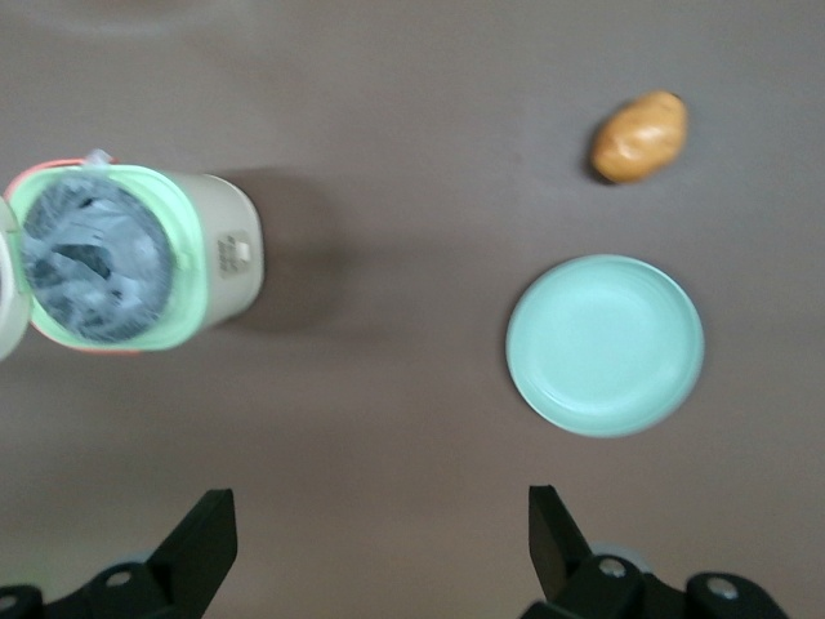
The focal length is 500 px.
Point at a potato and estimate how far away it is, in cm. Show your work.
Position in the image: (638, 137)
Edges: (621, 108), (658, 169)
Apparent size = √((658 - 621)² + (169 - 108)²) = 71 px
True size ≈ 6.7 cm
Distance from the camera = focal length × true size / apparent size = 500 × 6.7 / 71 = 47.2 cm
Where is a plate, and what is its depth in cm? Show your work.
Position in the image: (607, 346)
Edges: (537, 278), (671, 412)
Apparent size = √((671 - 537)² + (412 - 278)²) = 190 px
True size ≈ 20.7 cm
Distance from the camera = focal length × true size / apparent size = 500 × 20.7 / 190 = 54.5 cm
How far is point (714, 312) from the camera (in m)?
0.53
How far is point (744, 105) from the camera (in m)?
0.48
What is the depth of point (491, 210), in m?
0.54
